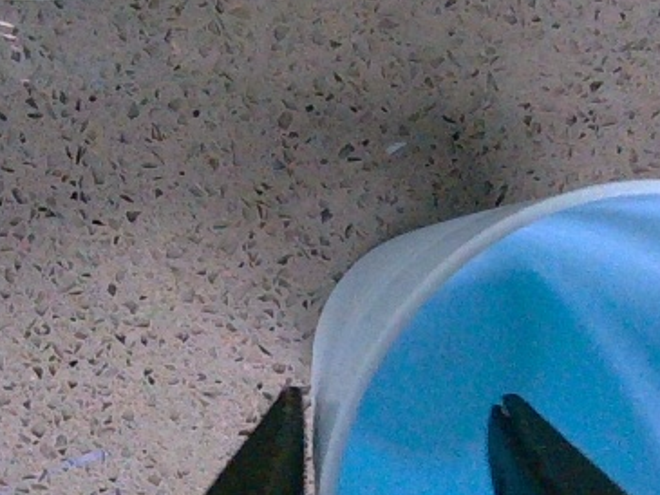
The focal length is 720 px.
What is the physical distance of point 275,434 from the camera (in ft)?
0.28

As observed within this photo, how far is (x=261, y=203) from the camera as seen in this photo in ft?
0.52

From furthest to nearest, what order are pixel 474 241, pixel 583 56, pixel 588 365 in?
pixel 583 56 → pixel 588 365 → pixel 474 241

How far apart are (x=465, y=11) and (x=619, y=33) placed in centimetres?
3.9

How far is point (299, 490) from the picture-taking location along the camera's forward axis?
0.09 metres

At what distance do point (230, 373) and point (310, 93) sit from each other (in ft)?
0.21

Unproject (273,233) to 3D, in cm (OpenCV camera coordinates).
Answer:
(-1.2, -0.3, 16.0)

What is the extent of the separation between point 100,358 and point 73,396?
0.01m

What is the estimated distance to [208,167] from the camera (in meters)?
0.16

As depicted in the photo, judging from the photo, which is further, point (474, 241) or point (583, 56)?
point (583, 56)

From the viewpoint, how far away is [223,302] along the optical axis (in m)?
0.16

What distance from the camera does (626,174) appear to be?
0.569 feet

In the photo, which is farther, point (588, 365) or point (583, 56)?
point (583, 56)

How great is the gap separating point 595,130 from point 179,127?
3.82 inches

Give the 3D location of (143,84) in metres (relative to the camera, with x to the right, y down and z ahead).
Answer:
(-0.040, -0.035, 0.155)

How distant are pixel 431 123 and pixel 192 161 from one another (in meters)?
0.05

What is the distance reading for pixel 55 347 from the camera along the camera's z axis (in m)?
0.15

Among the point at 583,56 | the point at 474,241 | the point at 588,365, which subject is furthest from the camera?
the point at 583,56

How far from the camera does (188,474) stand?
0.16m

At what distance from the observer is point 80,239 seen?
15.4 cm

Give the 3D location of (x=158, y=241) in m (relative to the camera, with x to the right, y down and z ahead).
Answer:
(-0.037, -0.001, 0.157)
